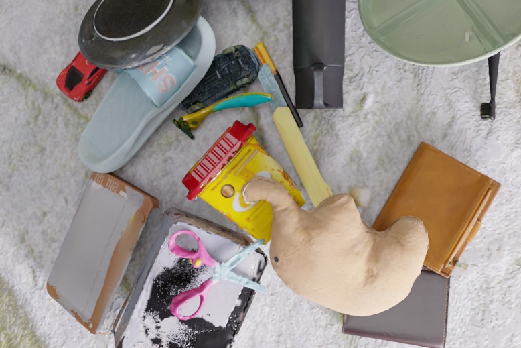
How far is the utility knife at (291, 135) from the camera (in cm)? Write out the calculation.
Opposite edges: (258, 71), (323, 201)
Real size across the view ≈ 18.2 cm
Size in pixels = √((323 - 258)² + (201 - 71)²) = 145 px
Focal length ≈ 610 px
Depth = focal length · real size / size in pixels = 610 · 18.2 / 145 = 76.6 cm
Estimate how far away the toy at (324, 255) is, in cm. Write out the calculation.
Opposite edges: (242, 193), (425, 256)
Real size across the view ≈ 21.7 cm
Size in pixels = √((425 - 242)² + (256 - 193)²) = 194 px
Depth = focal length · real size / size in pixels = 610 · 21.7 / 194 = 68.2 cm
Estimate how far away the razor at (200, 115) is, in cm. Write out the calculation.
Opposite edges: (182, 132), (264, 92)
Real size across the view ≈ 11.5 cm
Size in pixels = √((264 - 182)² + (132 - 92)²) = 91 px
Depth = focal length · real size / size in pixels = 610 · 11.5 / 91 = 77.1 cm
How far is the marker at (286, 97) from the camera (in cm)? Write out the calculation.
Opposite edges: (257, 43), (302, 127)
Real size across the view ≈ 12.3 cm
Size in pixels = √((302 - 257)² + (127 - 43)²) = 95 px
Depth = focal length · real size / size in pixels = 610 · 12.3 / 95 = 79.0 cm
